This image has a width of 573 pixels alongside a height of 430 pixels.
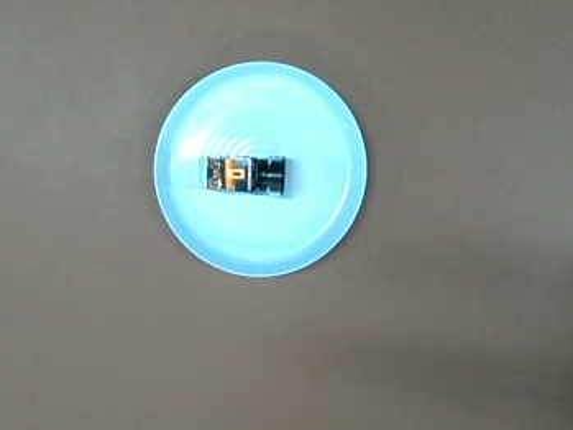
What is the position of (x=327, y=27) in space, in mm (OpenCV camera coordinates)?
(35, -163, 571)

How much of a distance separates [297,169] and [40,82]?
0.817 feet

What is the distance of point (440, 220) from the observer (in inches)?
22.58

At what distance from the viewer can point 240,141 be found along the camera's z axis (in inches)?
22.56

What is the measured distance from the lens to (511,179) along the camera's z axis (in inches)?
22.43

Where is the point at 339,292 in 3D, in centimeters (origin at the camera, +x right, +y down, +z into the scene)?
(4.7, 7.1, 57.9)

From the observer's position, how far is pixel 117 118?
581mm

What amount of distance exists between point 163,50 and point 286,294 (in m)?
0.246

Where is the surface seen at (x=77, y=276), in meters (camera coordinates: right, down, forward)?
(-0.196, 0.058, 0.587)

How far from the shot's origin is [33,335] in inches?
23.24

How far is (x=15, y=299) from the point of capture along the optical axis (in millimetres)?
590

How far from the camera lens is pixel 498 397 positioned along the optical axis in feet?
1.893

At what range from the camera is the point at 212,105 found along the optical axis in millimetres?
571

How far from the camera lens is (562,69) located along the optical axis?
56.5 centimetres

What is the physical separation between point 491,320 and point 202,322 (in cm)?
26.2

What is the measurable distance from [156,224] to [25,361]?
0.615 feet

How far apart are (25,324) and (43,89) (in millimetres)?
221

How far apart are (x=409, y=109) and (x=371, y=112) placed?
0.033 meters
